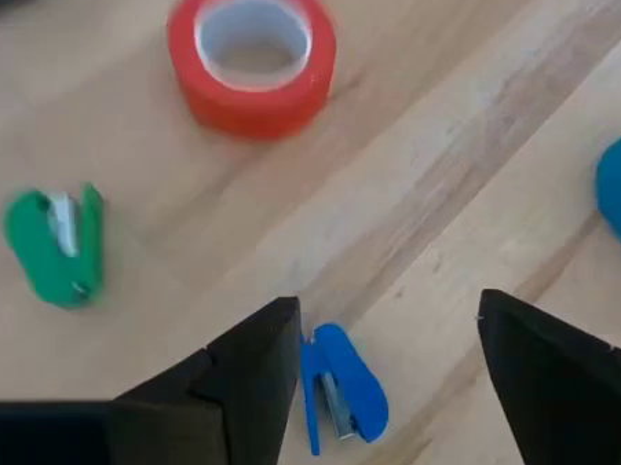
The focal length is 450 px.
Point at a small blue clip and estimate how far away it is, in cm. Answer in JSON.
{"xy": [333, 362], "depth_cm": 14.6}
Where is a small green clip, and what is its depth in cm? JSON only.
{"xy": [64, 270], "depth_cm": 14.2}
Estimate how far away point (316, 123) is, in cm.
19.0
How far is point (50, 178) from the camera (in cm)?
16.6
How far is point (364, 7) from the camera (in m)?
0.212
